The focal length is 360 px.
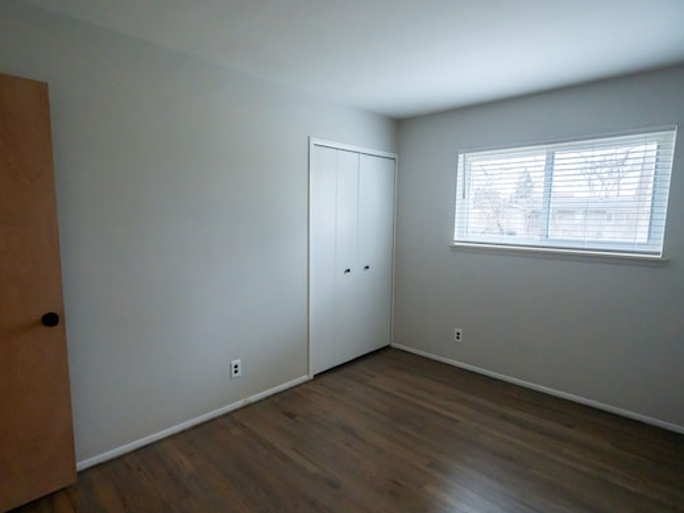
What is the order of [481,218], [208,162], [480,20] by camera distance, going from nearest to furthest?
[480,20], [208,162], [481,218]

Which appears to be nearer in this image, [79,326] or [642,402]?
[79,326]

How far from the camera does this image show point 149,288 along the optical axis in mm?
2190

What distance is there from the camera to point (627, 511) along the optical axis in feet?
6.25

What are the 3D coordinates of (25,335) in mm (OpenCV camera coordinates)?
(-1529, 381, 1671)

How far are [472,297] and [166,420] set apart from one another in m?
2.74

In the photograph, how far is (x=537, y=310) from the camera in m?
3.15

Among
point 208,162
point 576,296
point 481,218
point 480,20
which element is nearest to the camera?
point 480,20

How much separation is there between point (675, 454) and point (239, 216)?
3211 mm

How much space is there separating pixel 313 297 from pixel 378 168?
4.95ft

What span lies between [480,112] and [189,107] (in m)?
2.49

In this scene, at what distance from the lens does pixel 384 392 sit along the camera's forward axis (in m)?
3.08

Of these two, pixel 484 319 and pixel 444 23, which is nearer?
pixel 444 23

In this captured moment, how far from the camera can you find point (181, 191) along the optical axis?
2290 millimetres

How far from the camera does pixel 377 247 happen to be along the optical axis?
385 centimetres

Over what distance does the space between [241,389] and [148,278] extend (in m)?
1.13

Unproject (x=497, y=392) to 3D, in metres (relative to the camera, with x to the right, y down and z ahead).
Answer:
(1.30, 1.14, 3.14)

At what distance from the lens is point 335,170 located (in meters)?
3.29

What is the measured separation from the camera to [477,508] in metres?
1.87

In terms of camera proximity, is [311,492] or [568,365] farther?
[568,365]

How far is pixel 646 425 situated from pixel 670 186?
65.6 inches

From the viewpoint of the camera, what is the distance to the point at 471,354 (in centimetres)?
356

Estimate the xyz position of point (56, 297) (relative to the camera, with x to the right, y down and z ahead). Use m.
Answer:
(-1.44, 0.20, 1.75)
